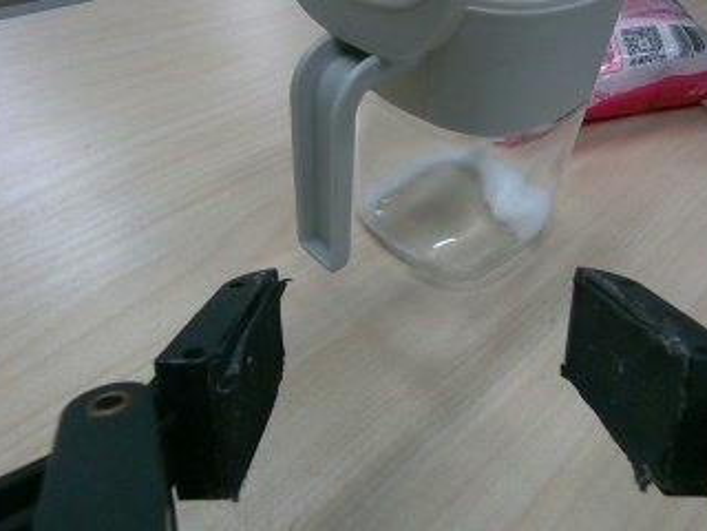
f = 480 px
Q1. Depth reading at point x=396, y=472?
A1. 5.6 inches

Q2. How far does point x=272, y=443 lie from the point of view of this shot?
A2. 5.9 inches

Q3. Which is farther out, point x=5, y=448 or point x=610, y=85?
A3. point x=610, y=85

